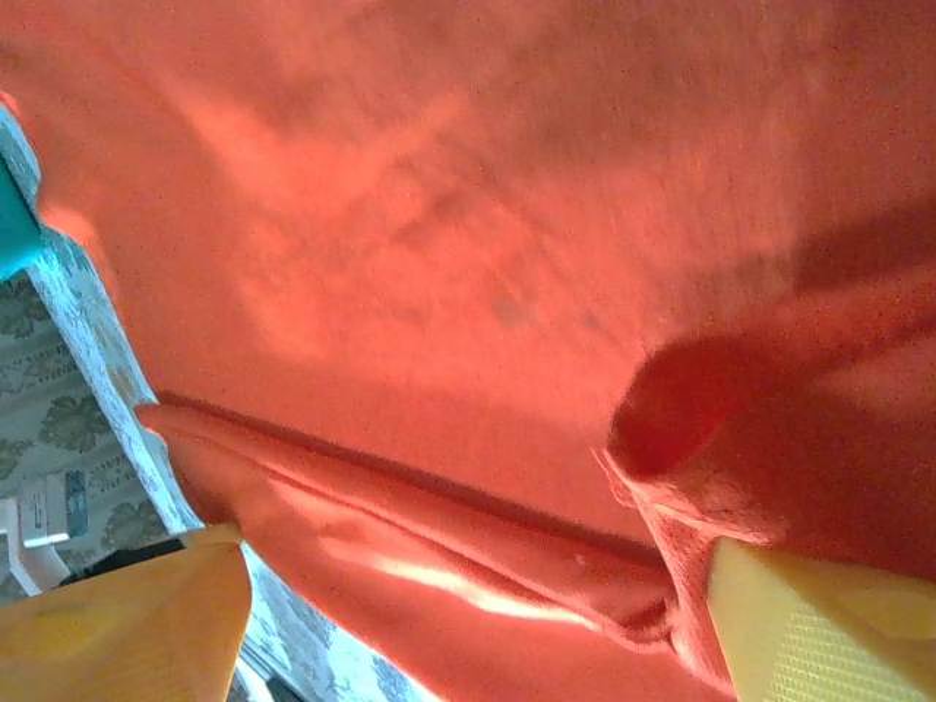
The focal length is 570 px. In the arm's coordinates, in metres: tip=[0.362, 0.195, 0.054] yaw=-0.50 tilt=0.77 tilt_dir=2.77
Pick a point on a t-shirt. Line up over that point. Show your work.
T-shirt: pixel (439, 220)
Where the gripper would land: (604, 455)
Error right in the image ≈ -0.049 m
Error up in the image ≈ 0.039 m
Image right, in the arm's axes = (cos(yaw), sin(yaw)) = (cos(-0.50), sin(-0.50)) = (0.878, -0.479)
Image up, in the arm's axes = (-sin(yaw), cos(yaw)) = (0.479, 0.878)
Move = error right × image right + error up × image up = -0.049 × (0.878, -0.479) + 0.039 × (0.479, 0.878) = (-0.024, 0.058) m
New position = tip + move = (0.362, 0.195) + (-0.024, 0.058) = (0.338, 0.253) m
Length of the move = √((-0.024)² + 0.058²) = 0.063 m
Lined up already (within 0.02 m)? 0.063 ≥ 0.02, so no
